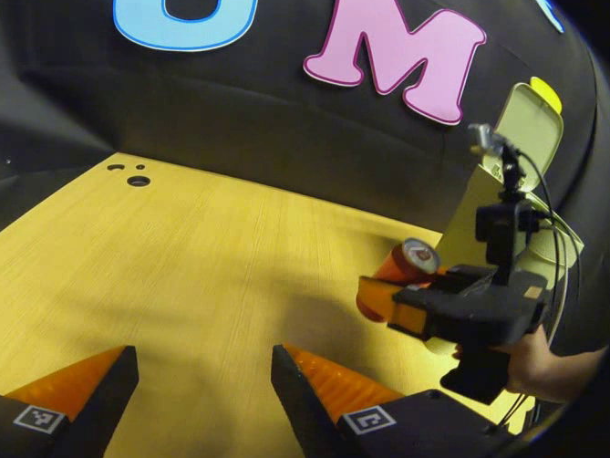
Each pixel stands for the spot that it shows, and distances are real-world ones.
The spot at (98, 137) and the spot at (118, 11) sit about 14.8 inches from each other.
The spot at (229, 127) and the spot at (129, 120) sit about 9.5 inches from each other.
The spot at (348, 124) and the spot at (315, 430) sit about 23.4 inches from each other.
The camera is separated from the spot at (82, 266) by 13.2 inches.
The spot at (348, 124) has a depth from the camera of 22.8 inches.
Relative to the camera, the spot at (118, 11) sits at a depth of 13.2 inches.
